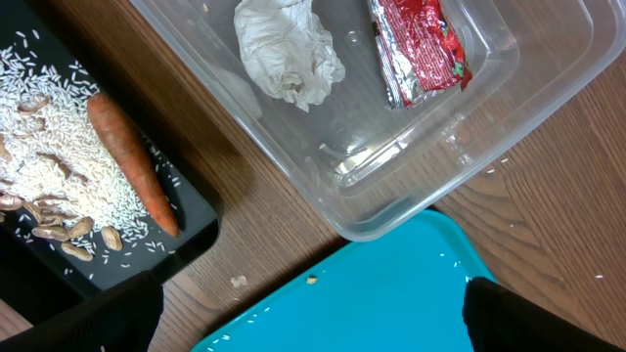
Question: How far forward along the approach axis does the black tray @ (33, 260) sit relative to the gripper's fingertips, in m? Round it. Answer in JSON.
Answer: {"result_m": 0.15}

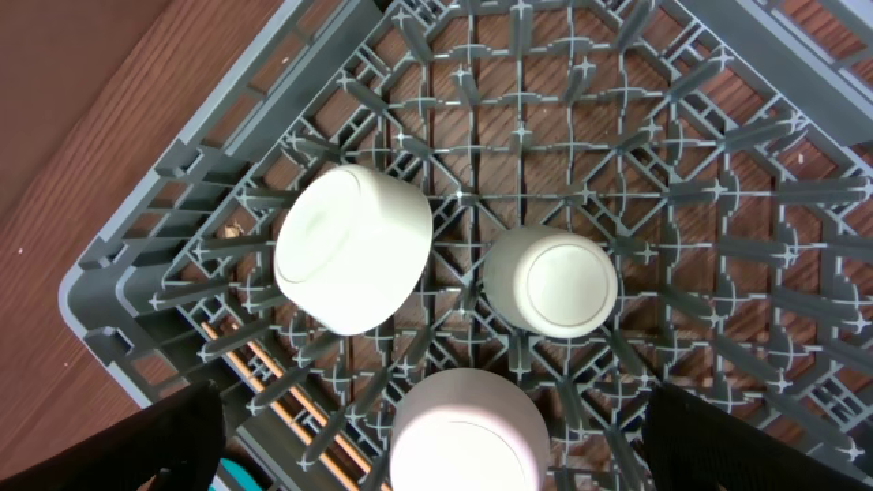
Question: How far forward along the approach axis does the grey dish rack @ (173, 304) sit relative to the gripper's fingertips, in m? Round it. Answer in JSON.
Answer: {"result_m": 0.24}

